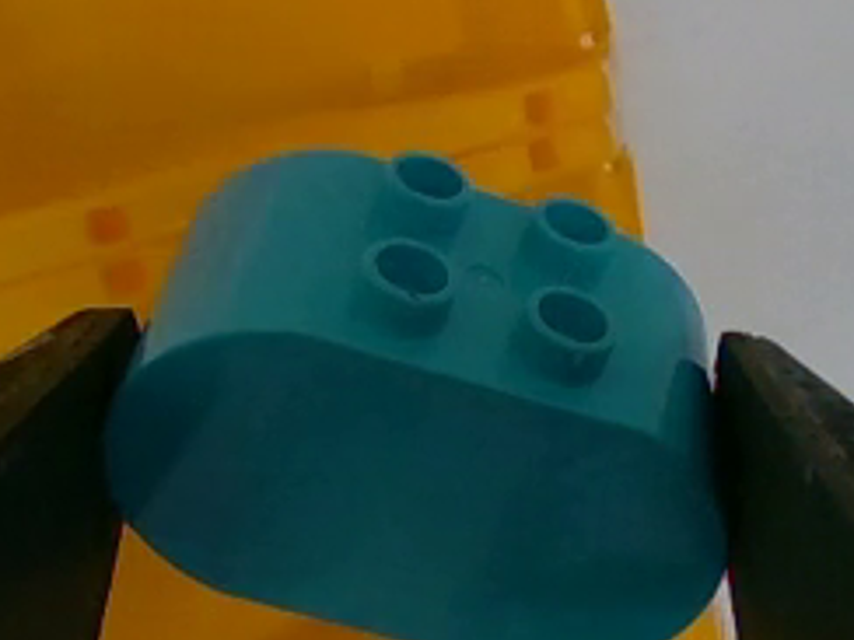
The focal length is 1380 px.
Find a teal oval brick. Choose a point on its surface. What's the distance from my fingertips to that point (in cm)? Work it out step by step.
Where the fingertips would meet: at (420, 359), depth: about 14.9 cm
Teal oval brick: at (407, 473), depth: about 12.8 cm
Ahead = object depth - fingertip depth = 12.8 - 14.9 = -2.1 cm
Right of the fingertips: about 0.0 cm
Down from the fingertips: about 0.8 cm
Total distance = sqrt(ahead^2 + right^2 + down^2) = sqrt((-2.1)^2 + 0.0^2 + 0.8^2) = 2.2 cm
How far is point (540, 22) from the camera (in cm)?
32.4
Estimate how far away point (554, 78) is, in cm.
27.5
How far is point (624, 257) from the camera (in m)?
0.14
